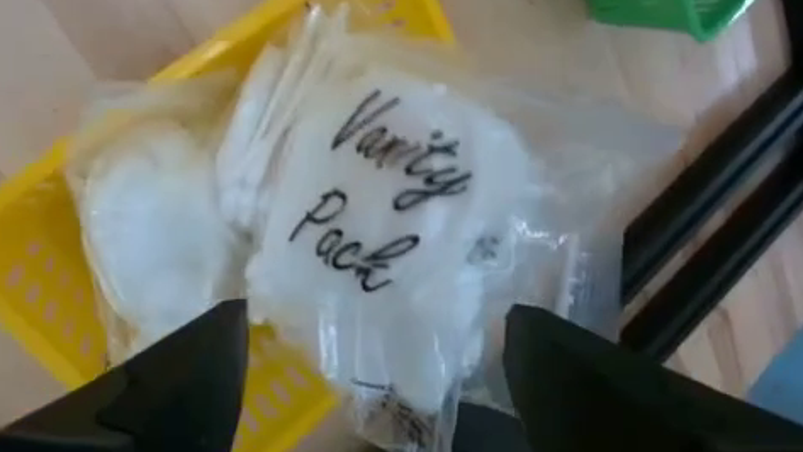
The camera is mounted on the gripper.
How big is the sideways gap from the hand to the yellow tray seen at (11, 250), and which way? No need to be exact. Reply in plain English.
=> Should be 4 inches to the left.
Ignoring left-right and up-down, how far ahead of the fingers along the gripper's pointing direction is the white sachet seen at (384, 216)? No need to be exact. Reply in plain English.
=> Around 1 inch to go.
